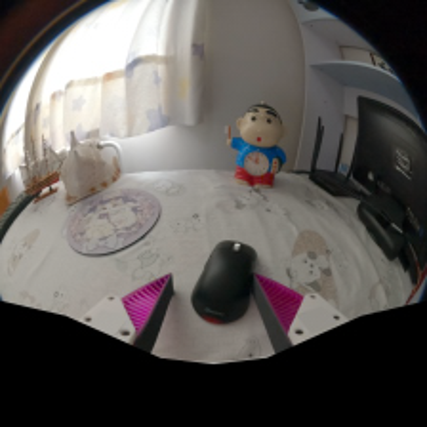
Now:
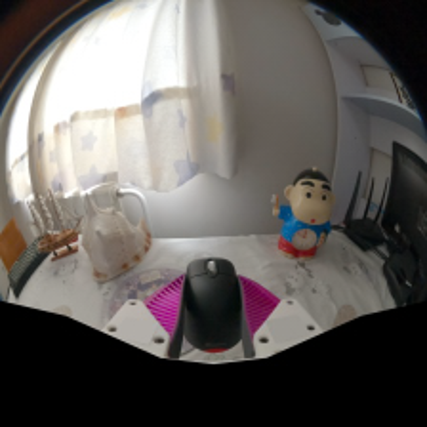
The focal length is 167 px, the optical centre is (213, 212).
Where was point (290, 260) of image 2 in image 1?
[245, 186]
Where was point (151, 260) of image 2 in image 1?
[116, 185]
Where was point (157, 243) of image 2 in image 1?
[124, 176]
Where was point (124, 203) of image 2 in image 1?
[103, 153]
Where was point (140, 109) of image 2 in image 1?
[123, 73]
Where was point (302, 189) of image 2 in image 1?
[248, 116]
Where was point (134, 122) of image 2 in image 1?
[118, 83]
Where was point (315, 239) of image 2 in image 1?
[268, 164]
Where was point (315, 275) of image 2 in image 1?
[271, 200]
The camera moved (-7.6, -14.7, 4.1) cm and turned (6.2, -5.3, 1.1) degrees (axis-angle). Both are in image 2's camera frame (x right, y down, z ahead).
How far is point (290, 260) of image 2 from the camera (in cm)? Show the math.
Match in image 1: (245, 186)
Lens distortion: too large to triangulate
Depth ~ 38.7 cm
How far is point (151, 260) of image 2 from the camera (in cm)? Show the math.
Match in image 1: (116, 185)
Lens distortion: too large to triangulate
Depth ~ 39.9 cm
